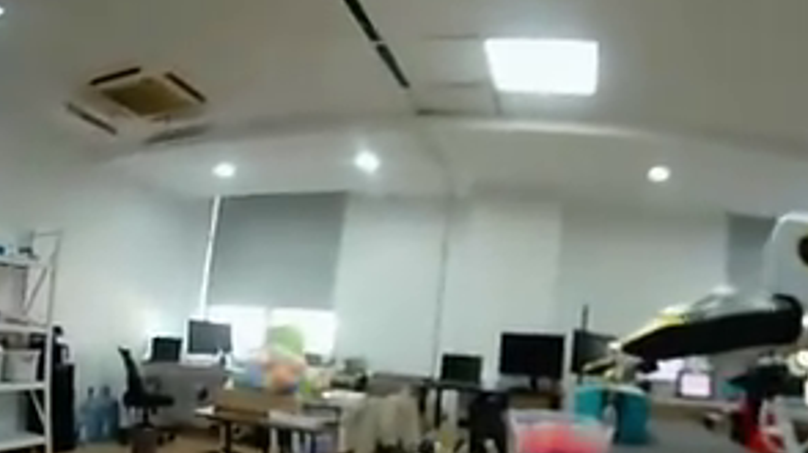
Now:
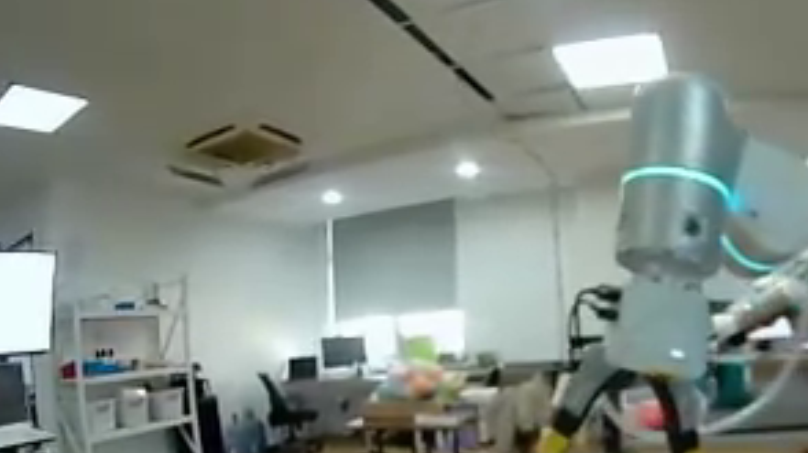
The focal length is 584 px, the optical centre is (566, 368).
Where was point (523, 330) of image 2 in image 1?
[395, 341]
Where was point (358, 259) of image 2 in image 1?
[239, 243]
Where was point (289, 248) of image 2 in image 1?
[172, 219]
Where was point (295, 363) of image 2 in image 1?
[158, 343]
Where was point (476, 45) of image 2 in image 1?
[406, 21]
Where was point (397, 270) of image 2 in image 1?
[276, 261]
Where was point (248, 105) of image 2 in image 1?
[159, 49]
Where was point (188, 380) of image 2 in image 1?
[47, 342]
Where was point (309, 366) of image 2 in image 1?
[172, 348]
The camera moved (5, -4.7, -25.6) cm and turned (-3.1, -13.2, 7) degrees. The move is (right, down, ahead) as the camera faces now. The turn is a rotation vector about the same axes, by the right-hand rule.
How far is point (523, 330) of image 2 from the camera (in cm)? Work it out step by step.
Match in image 1: (395, 341)
Lens distortion: small
Without the rotation = (395, 341) rotated by (3.1, 13.2, -7) degrees = (530, 323)
Parallax in x = 530 − 523 = 7 px, too small to triangulate
Depth by eye ≈ 505.8 cm
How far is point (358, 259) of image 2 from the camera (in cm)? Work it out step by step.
Match in image 1: (239, 243)
Lens distortion: too large to triangulate
Depth by eye ≈ 539.0 cm
